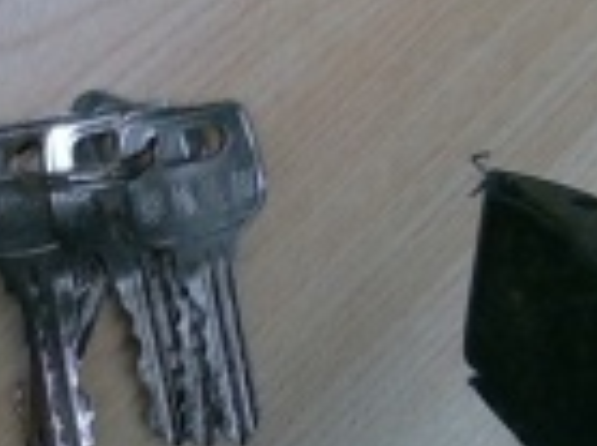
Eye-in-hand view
In this image, the depth of point [590, 298] is roughly 8.9 centimeters.
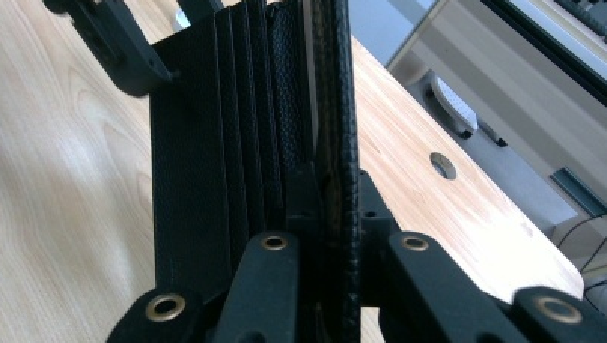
In this image, the depth of point [229, 50] is roughly 16.9 centimeters.
